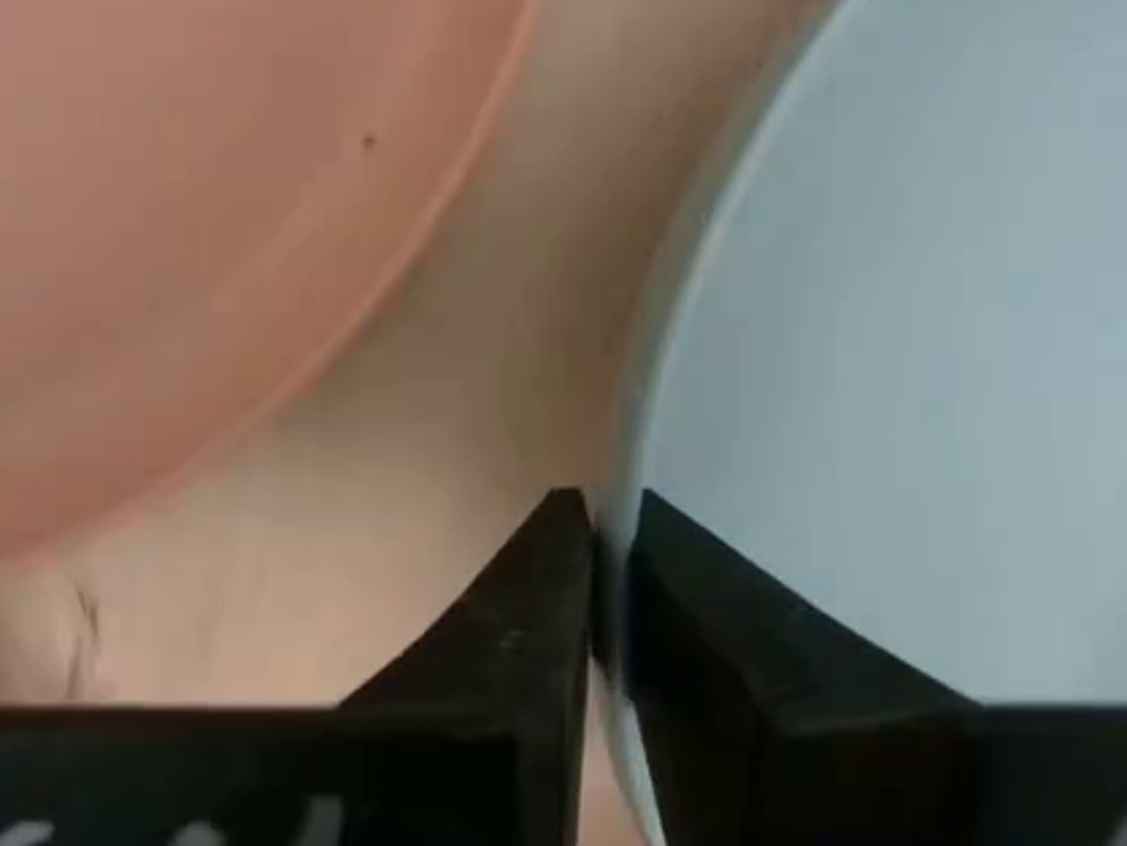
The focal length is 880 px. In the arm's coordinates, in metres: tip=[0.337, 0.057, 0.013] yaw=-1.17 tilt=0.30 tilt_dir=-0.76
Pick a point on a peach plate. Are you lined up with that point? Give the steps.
Peach plate: pixel (22, 231)
Going straight down, the gripper lands at: (559, 461)
Gap right in the picture ≈ -0.067 m
Gap up in the picture ≈ 0.035 m
Picture right, in the arm's axes = (cos(yaw), sin(yaw)) = (cos(-1.17), sin(-1.17)) = (0.390, -0.921)
Picture up, in the arm's axes = (-sin(yaw), cos(yaw)) = (0.921, 0.390)
Move = gap right × picture right + gap up × picture up = -0.067 × (0.390, -0.921) + 0.035 × (0.921, 0.390) = (0.006, 0.075) m
New position = tip + move = (0.337, 0.057) + (0.006, 0.075) = (0.343, 0.132) m
Distance to move = √(0.006² + 0.075²) = 0.075 m
Lined up (within 0.02 m)? 0.075 ≥ 0.02, so no
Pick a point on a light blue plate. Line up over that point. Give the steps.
Light blue plate: pixel (1020, 309)
Going straight down, the gripper lands at: (559, 461)
Gap right in the picture ≈ 0.069 m
Gap up in the picture ≈ 0.022 m
Picture right, in the arm's axes = (cos(yaw), sin(yaw)) = (cos(-1.17), sin(-1.17)) = (0.390, -0.921)
Picture up, in the arm's axes = (-sin(yaw), cos(yaw)) = (0.921, 0.390)
Move = gap right × picture right + gap up × picture up = 0.069 × (0.390, -0.921) + 0.022 × (0.921, 0.390) = (0.047, -0.055) m
New position = tip + move = (0.337, 0.057) + (0.047, -0.055) = (0.384, 0.002) m
Distance to move = √(0.047² + (-0.055)²) = 0.072 m
Lined up to begin with (within 0.02 m)? 0.072 ≥ 0.02, so no
